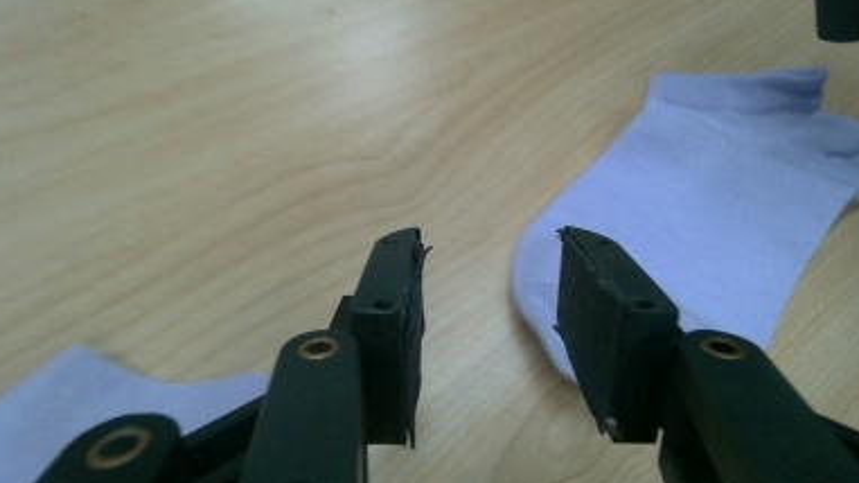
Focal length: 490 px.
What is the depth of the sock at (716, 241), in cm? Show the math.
Physical size ≈ 8.1 cm
Endpoints: (609, 152), (786, 300)
Size in the image = sqrt((786 - 609)^2 + (300 - 152)^2) = 231 px
Distance = focal length * physical size / size in the image = 490 * 8.1 / 231 = 17.2 cm
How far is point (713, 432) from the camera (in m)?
0.06
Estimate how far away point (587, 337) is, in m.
0.09
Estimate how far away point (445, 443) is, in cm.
13.7
